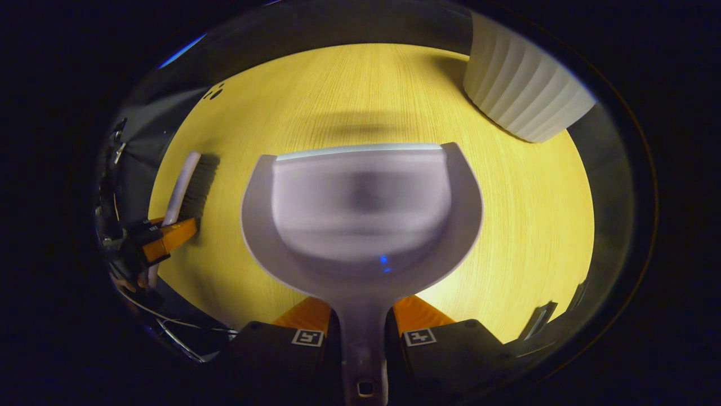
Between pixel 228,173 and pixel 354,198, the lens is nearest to pixel 354,198.
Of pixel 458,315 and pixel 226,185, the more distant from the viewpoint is pixel 226,185.
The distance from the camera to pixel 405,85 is 205 mm.
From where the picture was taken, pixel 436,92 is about 200 mm away.
